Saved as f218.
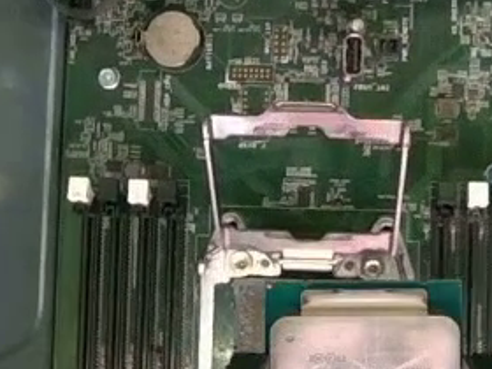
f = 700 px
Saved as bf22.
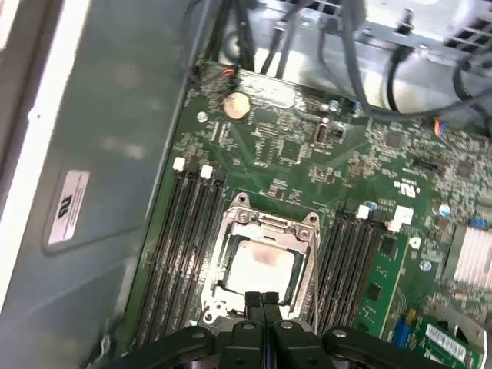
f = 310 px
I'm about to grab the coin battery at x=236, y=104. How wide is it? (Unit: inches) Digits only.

0.8

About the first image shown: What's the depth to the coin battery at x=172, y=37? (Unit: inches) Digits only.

9.8

